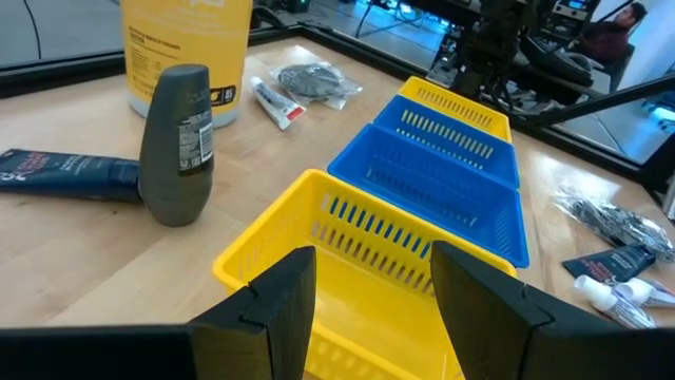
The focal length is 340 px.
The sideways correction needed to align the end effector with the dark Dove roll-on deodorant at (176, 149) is 10.4 cm left.
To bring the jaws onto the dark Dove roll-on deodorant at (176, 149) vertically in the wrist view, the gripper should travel 1.3 cm up.
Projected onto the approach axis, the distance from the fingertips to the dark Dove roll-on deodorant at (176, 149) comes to 9.4 cm.
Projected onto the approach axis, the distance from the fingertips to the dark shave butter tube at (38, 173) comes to 11.1 cm.
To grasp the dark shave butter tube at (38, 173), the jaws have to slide left.
